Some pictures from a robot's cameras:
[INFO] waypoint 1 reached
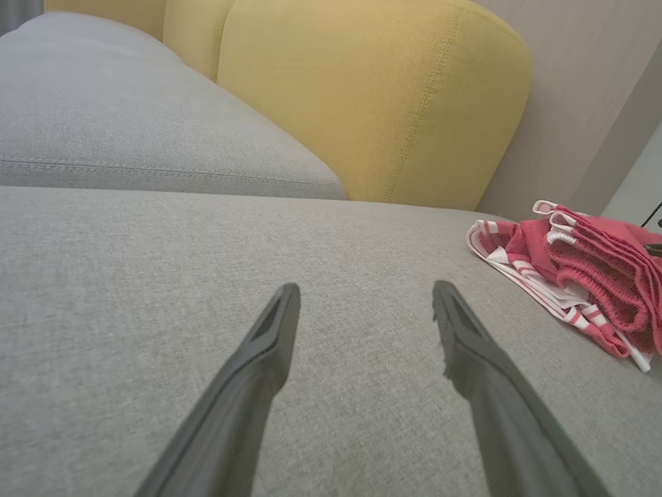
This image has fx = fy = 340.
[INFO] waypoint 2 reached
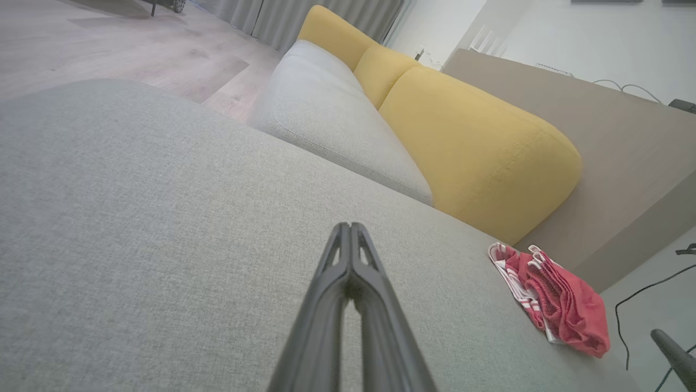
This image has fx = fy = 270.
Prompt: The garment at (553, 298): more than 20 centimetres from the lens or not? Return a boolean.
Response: True

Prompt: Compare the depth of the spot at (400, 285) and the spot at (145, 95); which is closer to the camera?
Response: spot at (400, 285)

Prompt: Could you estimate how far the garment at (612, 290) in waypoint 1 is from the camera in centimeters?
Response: 24.4

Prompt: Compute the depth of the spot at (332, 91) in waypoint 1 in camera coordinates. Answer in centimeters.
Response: 67.8

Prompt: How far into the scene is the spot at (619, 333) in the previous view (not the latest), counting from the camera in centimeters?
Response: 23.9

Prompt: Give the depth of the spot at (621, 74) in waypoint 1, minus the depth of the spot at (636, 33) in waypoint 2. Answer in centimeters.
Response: -46.5

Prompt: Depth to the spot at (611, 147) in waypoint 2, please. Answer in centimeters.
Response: 70.9

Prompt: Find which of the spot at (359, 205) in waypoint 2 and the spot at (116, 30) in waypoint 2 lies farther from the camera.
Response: spot at (116, 30) in waypoint 2

